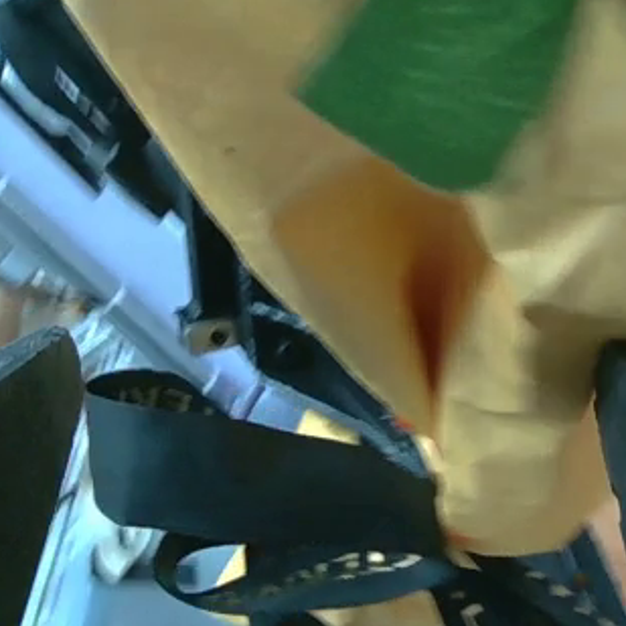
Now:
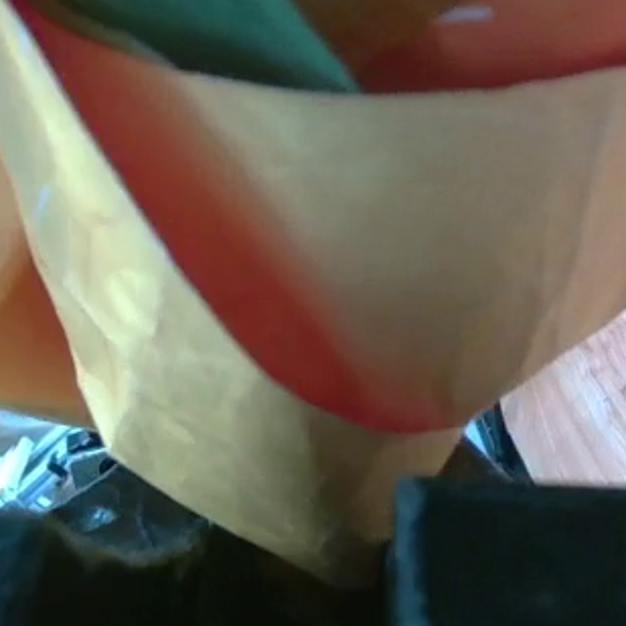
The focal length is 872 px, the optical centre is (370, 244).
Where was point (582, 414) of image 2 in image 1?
hidden
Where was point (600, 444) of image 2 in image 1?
hidden
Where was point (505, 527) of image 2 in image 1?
on the gripper
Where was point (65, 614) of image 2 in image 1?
on the gripper
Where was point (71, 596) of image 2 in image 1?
on the gripper
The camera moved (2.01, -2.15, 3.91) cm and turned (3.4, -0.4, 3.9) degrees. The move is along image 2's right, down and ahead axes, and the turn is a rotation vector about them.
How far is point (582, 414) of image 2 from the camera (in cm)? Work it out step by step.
In image 1: hidden, so can't triangulate
Depth ≈ 60.3 cm
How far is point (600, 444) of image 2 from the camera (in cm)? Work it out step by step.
In image 1: hidden, so can't triangulate
Depth ≈ 56.9 cm
